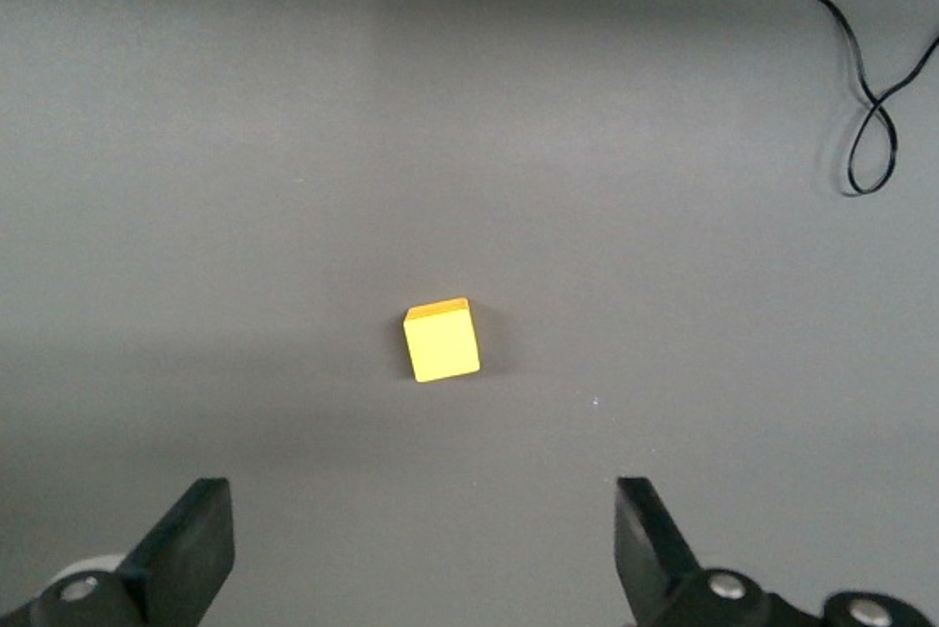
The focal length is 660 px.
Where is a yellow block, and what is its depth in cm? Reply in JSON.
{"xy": [439, 333], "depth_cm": 50.0}
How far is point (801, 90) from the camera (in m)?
0.524
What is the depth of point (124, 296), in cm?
54.6
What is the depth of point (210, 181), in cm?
53.3
